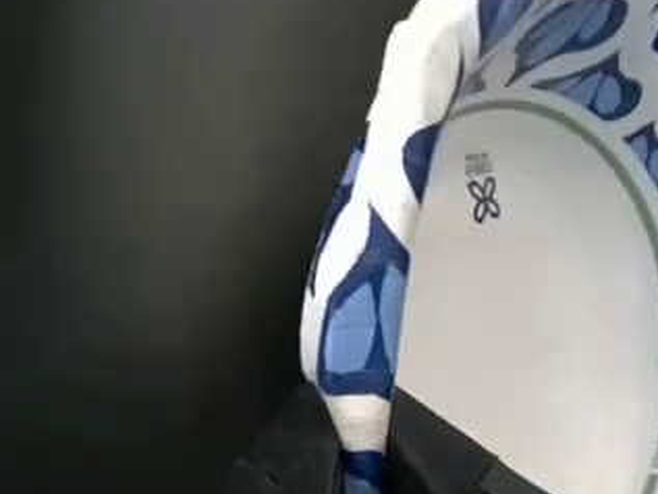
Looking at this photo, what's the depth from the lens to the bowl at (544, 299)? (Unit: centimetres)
17.5 cm
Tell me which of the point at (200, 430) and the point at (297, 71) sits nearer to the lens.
the point at (200, 430)
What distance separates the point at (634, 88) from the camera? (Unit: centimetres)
16.9 cm
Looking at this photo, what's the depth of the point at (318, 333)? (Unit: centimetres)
8.1 cm
